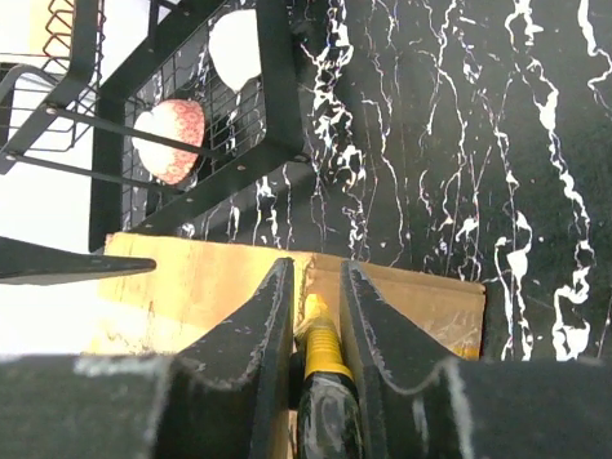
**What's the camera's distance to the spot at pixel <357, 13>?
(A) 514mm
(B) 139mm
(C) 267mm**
(A) 514mm

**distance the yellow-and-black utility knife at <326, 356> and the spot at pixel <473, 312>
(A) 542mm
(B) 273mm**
(B) 273mm

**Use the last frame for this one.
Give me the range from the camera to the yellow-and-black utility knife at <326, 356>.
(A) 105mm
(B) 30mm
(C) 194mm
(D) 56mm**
(A) 105mm

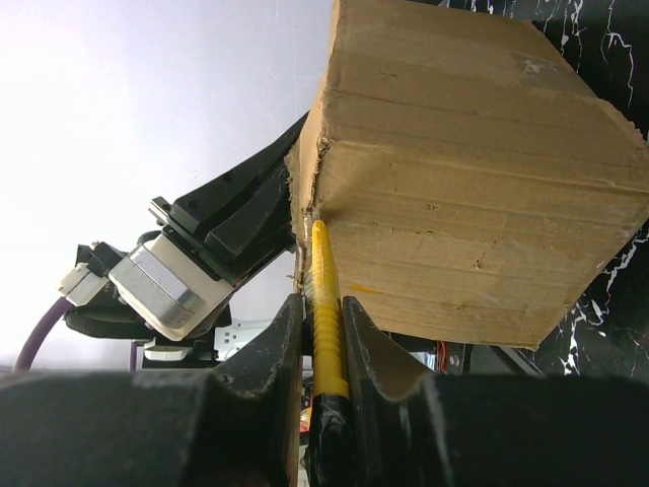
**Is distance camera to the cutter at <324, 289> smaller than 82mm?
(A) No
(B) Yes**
(A) No

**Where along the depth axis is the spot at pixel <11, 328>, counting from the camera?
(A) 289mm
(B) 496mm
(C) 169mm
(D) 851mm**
(D) 851mm

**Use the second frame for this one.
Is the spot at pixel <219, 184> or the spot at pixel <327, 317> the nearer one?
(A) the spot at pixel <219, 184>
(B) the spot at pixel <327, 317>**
(B) the spot at pixel <327, 317>

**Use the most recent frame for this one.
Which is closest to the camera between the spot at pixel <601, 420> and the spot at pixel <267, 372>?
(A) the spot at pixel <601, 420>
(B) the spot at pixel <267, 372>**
(A) the spot at pixel <601, 420>

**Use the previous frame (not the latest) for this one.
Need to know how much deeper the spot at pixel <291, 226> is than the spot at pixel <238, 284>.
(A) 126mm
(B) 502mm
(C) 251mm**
(C) 251mm

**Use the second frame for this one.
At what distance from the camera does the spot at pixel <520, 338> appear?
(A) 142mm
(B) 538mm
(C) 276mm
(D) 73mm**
(C) 276mm

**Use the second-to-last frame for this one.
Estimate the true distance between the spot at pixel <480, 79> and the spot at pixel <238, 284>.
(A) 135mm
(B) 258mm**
(B) 258mm

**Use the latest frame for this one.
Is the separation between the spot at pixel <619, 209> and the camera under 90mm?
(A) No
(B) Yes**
(A) No

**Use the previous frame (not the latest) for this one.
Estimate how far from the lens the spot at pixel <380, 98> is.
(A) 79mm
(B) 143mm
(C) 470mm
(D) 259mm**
(C) 470mm

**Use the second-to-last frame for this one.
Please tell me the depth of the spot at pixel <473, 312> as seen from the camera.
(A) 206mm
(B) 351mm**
(B) 351mm

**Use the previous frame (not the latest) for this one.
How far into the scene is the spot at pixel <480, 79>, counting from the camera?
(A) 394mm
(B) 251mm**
(A) 394mm

